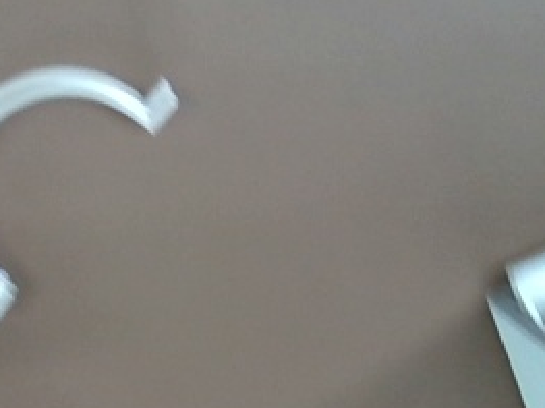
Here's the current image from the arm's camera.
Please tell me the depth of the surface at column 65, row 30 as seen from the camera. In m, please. Approximately 0.515m
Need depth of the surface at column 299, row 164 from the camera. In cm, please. Approximately 56.7cm
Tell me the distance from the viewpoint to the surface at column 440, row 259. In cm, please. Approximately 60.5cm
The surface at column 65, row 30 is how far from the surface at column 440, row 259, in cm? Approximately 31.0cm
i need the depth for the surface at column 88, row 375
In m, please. Approximately 0.575m
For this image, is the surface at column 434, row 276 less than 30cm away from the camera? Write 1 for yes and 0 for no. 0
